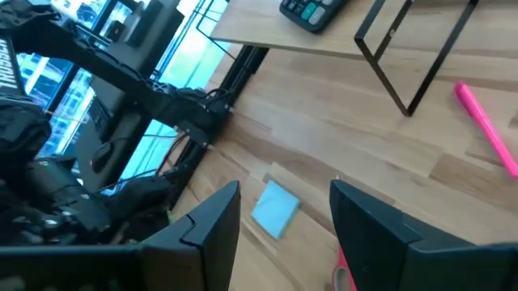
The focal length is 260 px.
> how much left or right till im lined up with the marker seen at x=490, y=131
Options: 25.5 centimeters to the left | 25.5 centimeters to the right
25.5 centimeters to the right
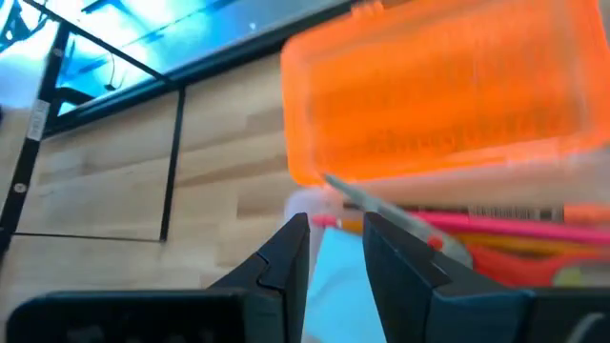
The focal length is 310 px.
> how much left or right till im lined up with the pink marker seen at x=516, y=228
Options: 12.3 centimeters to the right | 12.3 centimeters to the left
12.3 centimeters to the right
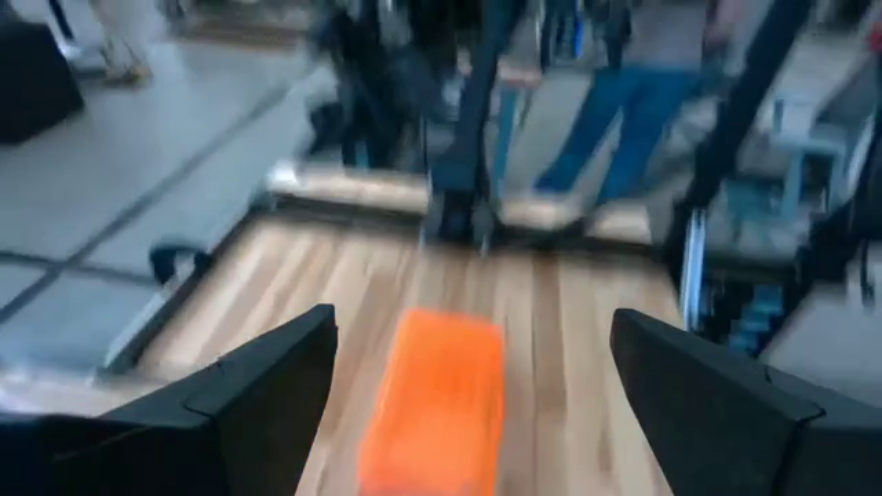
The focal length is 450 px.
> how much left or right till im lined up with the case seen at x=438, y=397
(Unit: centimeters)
1.7 centimeters to the left.
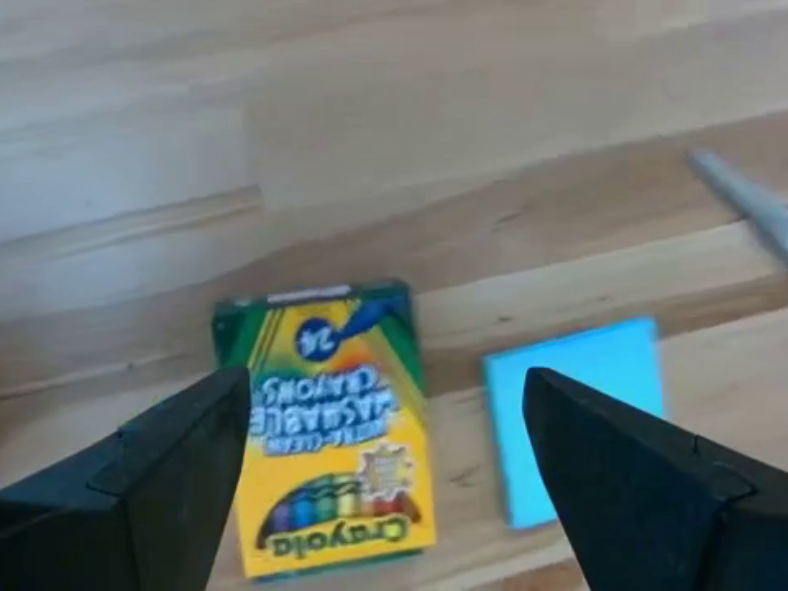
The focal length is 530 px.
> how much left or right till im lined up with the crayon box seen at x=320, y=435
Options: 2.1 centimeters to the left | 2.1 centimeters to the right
2.1 centimeters to the left
